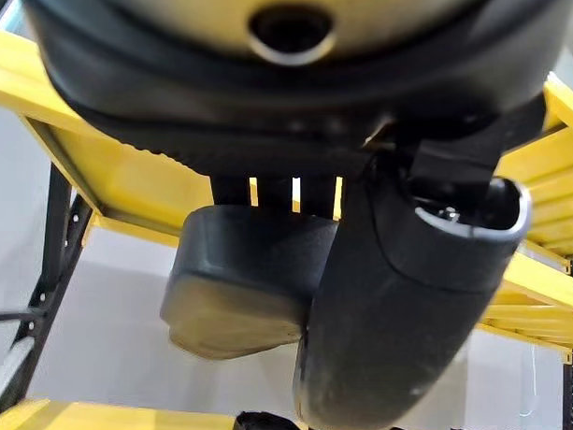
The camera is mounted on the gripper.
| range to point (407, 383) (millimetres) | 77 |
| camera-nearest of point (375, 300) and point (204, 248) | point (375, 300) |
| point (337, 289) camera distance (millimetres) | 80 |
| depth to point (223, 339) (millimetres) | 134 |
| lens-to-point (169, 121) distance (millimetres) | 64 |
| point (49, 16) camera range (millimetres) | 48 |
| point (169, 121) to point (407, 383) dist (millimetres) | 91 |
